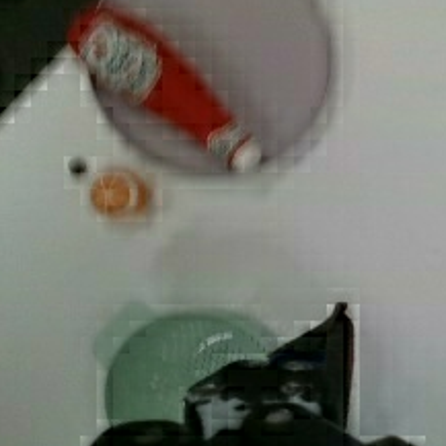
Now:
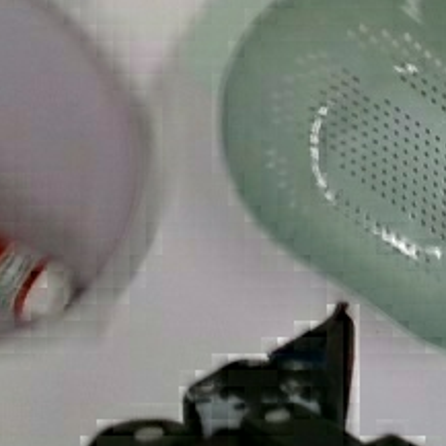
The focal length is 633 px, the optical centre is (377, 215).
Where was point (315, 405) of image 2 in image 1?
on the gripper
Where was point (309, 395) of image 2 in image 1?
on the gripper
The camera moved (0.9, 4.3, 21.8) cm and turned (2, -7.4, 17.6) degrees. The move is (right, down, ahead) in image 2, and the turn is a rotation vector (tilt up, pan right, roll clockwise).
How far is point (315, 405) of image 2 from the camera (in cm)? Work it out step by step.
Match in image 1: it moves with the camera, so can't triangulate
Depth: about 10.8 cm
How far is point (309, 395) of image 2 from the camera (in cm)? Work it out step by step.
Match in image 1: it moves with the camera, so can't triangulate
Depth: about 11.0 cm
